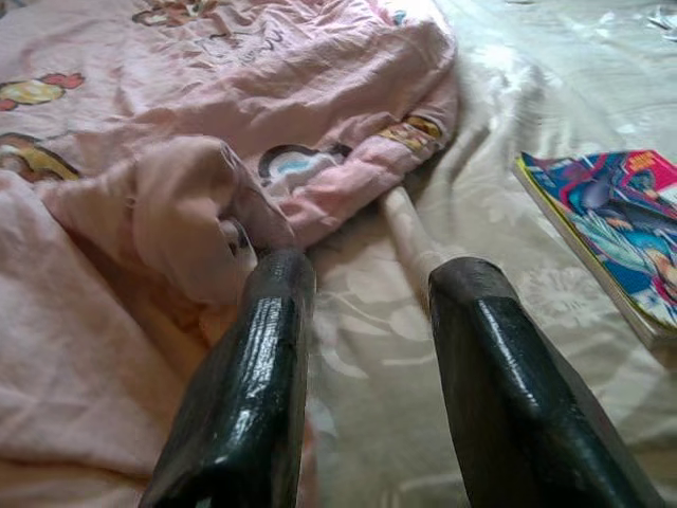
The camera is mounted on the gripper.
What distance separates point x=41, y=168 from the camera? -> Maybe 28.6cm.
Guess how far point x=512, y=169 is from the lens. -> Point x=512, y=169 sits about 41.1cm away.
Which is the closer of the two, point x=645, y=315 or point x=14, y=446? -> Point x=14, y=446, it seems.
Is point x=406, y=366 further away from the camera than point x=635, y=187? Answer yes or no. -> No.
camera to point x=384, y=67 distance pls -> It's about 41.7cm away.
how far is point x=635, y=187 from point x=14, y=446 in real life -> I get 46.4cm.
